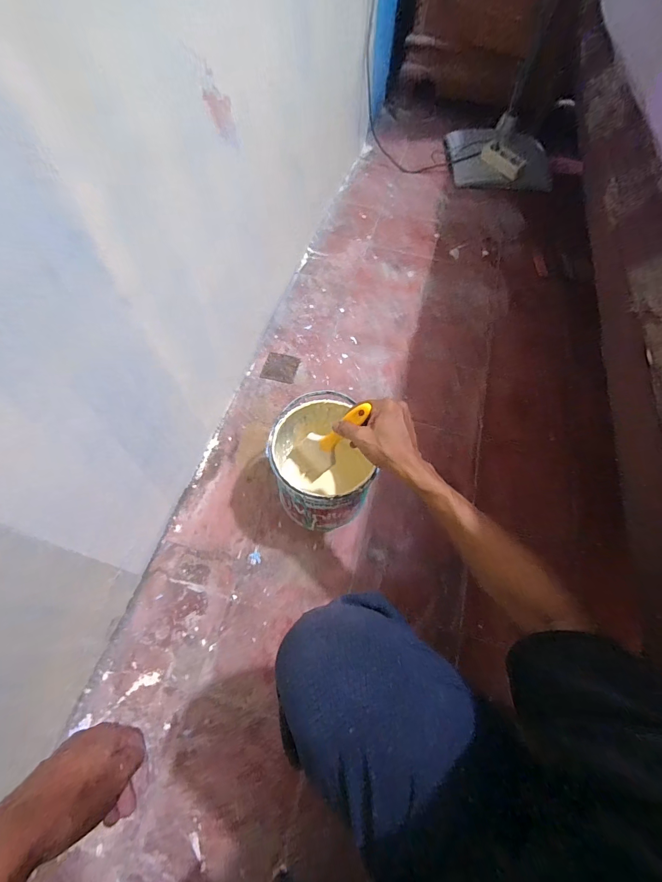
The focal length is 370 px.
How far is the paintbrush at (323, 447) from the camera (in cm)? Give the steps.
Edge pixels: (299, 469), (372, 407)
Actual span across the line of sight ≈ 14.3 cm
Span in the image = √((372 - 299)² + (469 - 407)²) = 96 px
Distance = focal length × actual span / span in the image = 370 × 14.3 / 96 = 55.1 cm
